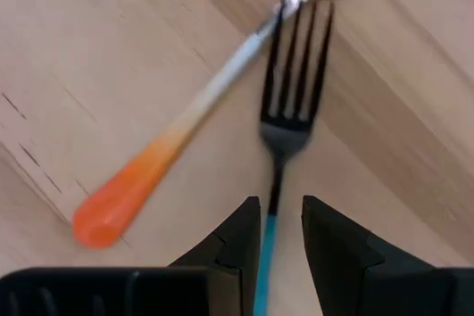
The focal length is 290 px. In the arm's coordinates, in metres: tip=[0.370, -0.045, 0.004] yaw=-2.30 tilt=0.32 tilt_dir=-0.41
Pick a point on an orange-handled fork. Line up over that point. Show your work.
Orange-handled fork: at (104, 214)
Where the gripper would land: (284, 201)
Offset right in the image ≈ -0.076 m
Offset up in the image ≈ -0.006 m
Image right, in the arm's axes = (cos(yaw), sin(yaw)) = (cos(-2.30), sin(-2.30)) = (-0.666, -0.746)
Image up, in the arm's axes = (-sin(yaw), cos(yaw)) = (0.746, -0.666)
Move = offset right × image right + offset up × image up = -0.076 × (-0.666, -0.746) + (-0.006) × (0.746, -0.666) = (0.046, 0.061) m
New position = tip + move = (0.370, -0.045) + (0.046, 0.061) = (0.416, 0.016) m
Distance to move = √(0.046² + 0.061²) = 0.076 m
Lined up before moving (within 0.02 m)? 0.076 ≥ 0.02, so no
